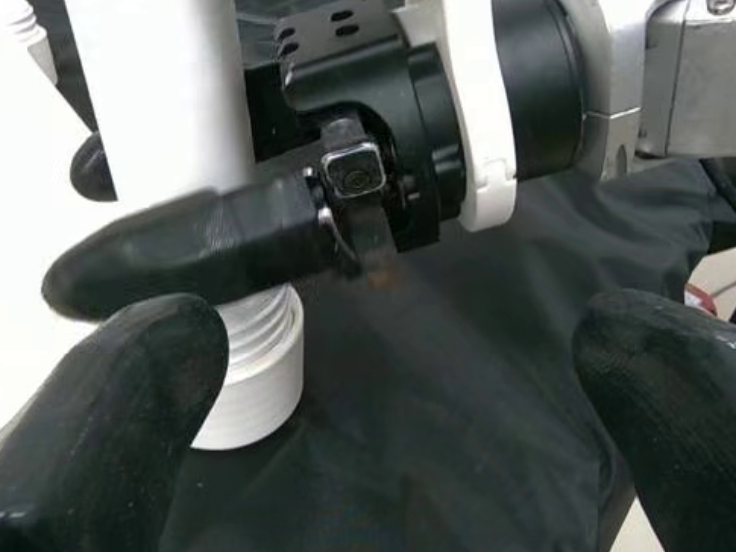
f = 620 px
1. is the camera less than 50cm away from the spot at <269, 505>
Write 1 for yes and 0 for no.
1
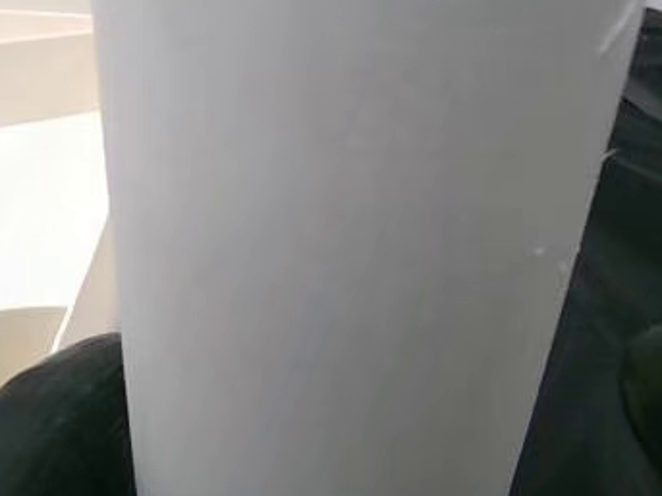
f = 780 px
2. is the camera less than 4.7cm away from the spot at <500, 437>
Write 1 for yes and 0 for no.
0
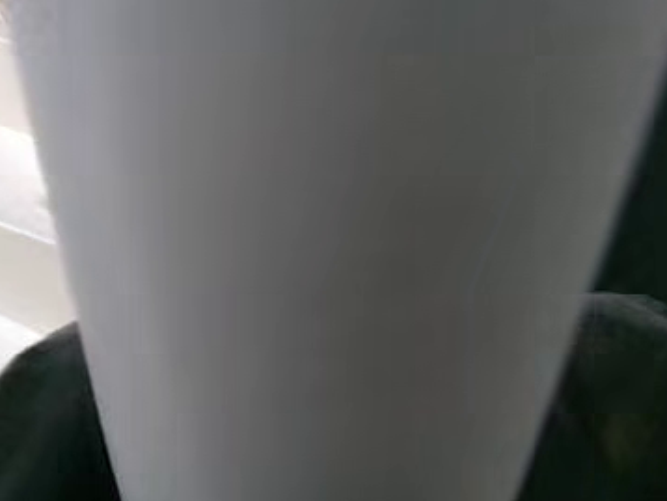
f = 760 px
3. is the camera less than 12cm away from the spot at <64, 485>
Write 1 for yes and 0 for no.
1
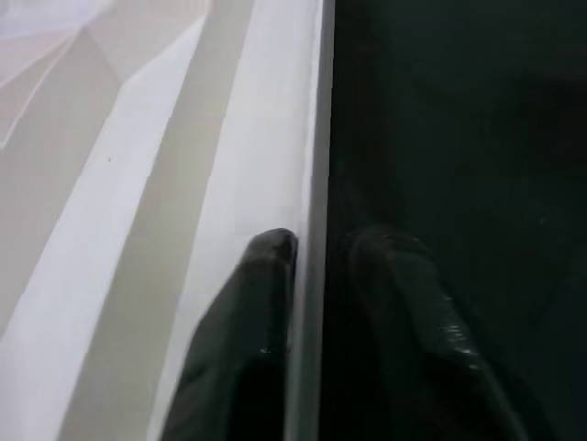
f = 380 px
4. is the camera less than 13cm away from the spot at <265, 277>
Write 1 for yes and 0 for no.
1
